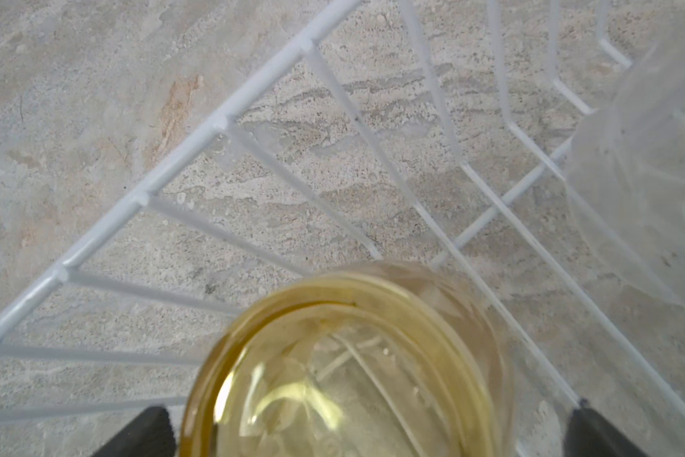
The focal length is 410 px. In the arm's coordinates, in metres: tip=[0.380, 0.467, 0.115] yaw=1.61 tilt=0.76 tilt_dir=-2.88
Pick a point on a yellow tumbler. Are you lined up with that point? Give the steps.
Yellow tumbler: pixel (340, 439)
Spot straight below the gripper: (364, 431)
Gap right in the image ≈ -0.001 m
Gap up in the image ≈ 0.002 m
Image right, in the arm's axes = (cos(yaw), sin(yaw)) = (cos(1.61), sin(1.61)) = (-0.039, 0.999)
Image up, in the arm's axes = (-sin(yaw), cos(yaw)) = (-0.999, -0.039)
Move = gap right × image right + gap up × image up = -0.001 × (-0.039, 0.999) + 0.002 × (-0.999, -0.039) = (-0.002, -0.001) m
Goal = tip + move = (0.380, 0.467) + (-0.002, -0.001) = (0.378, 0.466) m
Length of the move = √((-0.002)² + (-0.001)²) = 0.002 m
Lined up (within 0.02 m)? 0.002 < 0.02, so yes
